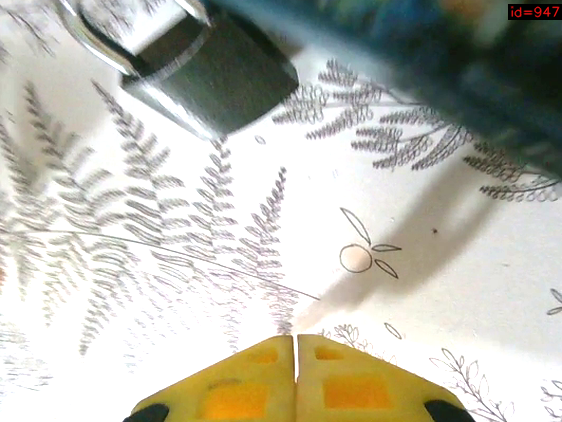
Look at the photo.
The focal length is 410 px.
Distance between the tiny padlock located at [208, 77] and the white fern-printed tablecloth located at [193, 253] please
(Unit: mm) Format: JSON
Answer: {"estimate_mm": 58}
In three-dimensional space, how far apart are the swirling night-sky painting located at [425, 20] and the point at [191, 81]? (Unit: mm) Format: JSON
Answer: {"estimate_mm": 54}
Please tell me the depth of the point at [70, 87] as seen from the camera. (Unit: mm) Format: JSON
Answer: {"estimate_mm": 134}
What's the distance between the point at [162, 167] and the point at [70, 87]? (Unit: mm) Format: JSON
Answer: {"estimate_mm": 43}
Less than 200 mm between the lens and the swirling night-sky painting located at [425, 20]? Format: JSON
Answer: {"estimate": true}
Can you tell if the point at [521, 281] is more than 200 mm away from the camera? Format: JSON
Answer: {"estimate": false}
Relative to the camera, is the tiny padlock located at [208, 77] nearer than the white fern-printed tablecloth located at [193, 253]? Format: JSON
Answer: {"estimate": true}
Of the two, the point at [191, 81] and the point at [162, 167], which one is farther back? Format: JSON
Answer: {"estimate": "point at [162, 167]"}
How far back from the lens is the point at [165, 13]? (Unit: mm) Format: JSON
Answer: {"estimate_mm": 116}
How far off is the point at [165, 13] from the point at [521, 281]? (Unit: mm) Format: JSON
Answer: {"estimate_mm": 117}
